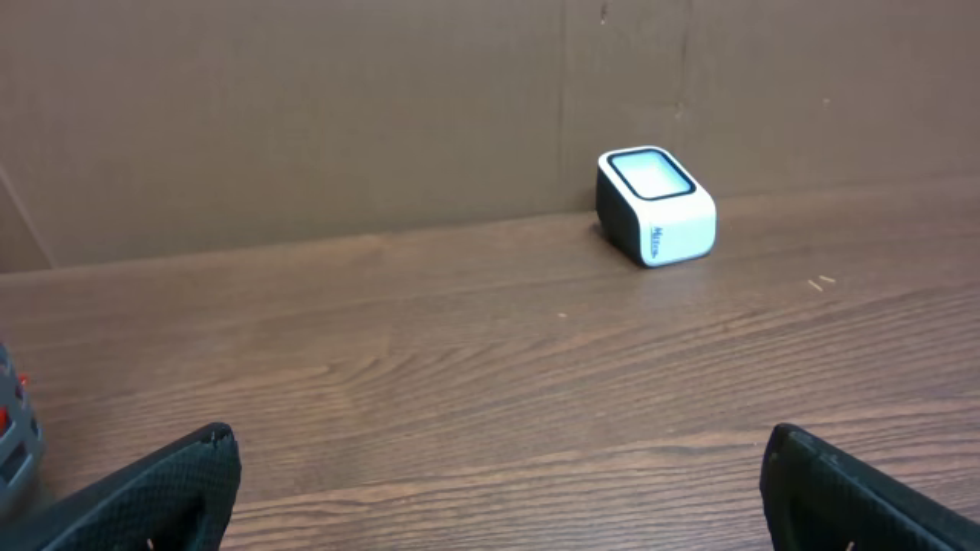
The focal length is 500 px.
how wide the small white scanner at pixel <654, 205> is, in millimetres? 112
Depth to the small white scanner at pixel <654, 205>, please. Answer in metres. 0.487
